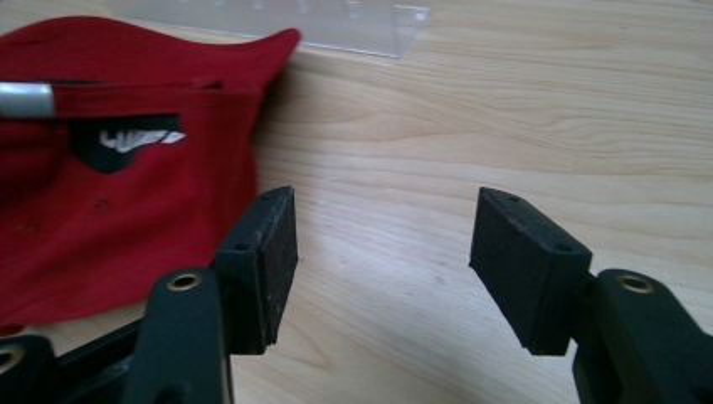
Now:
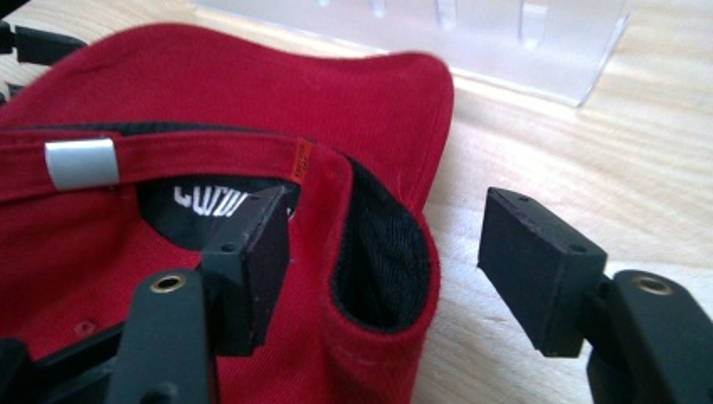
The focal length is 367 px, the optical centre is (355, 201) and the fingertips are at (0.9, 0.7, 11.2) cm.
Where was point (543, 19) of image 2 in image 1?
[358, 7]
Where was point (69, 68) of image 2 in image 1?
[9, 40]
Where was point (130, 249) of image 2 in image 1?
[64, 177]
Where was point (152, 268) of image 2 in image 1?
[85, 193]
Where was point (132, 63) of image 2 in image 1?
[62, 41]
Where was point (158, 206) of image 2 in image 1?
[88, 145]
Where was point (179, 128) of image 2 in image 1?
[104, 83]
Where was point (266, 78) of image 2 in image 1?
[177, 57]
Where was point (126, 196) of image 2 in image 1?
[60, 130]
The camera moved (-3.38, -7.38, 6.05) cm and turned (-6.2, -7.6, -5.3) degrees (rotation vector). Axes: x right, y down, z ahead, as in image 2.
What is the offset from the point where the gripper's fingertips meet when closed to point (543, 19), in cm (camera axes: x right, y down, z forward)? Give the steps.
In image 1: (358, 7)
Lens distortion: small
Corrected for the turn = (358, 7) rotated by (6.2, 7.6, 5.3) degrees = (430, -47)
Disparity in x = 430 − 543 = -113 px
Pixels from centre = 430 − 355 = 75 px
Depth = (focal length × move right − pixels from centre × move ahead) / disparity = (367 × (-3.38) − 75 × 6.05) / (-113) = (-1240.46 − 453.75) / (-113) = -1694.21 / (-113) = 15.0 cm
Right of the camera = (x − centre x) × depth / focal length = (543 − 355) × 15.0 / 367 = 7.7 cm
Down from the camera = (y − centre y) × depth / focal length = (19 − 201) × 15.0 / 367 = -7.4 cm
Offset = (right, down, depth) − fingertips = (7.7, -7.4, 15.0) − (0.9, 0.7, 11.2) = (6.8, -8.1, 3.8) cm
Between the fingers? no
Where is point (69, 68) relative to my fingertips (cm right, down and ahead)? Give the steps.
In image 1: (9, 40)
Lens distortion: small
Corrected for the turn = (9, 40) rotated by (6.2, 7.6, 5.3) degrees = (92, -18)
Disparity in y = -18 − 68 = -86 px
Pixels from centre = -18 − 201 = -219 px
Depth = (focal length × move down − pixels from centre × move ahead) / disparity = (367 × (-7.38) − (-219) × 6.05) / (-86) = (-2708.46 − (-1324.95)) / (-86) = -1383.51 / (-86) = 16.1 cm
Right of the camera ≈ -12.7 cm
Down from the camera ≈ -6.0 cm
Offset = (right, down, depth) − fingertips = (-12.7, -6.0, 16.1) − (0.9, 0.7, 11.2) = (-13.6, -6.7, 4.9) cm
Between the fingers? no
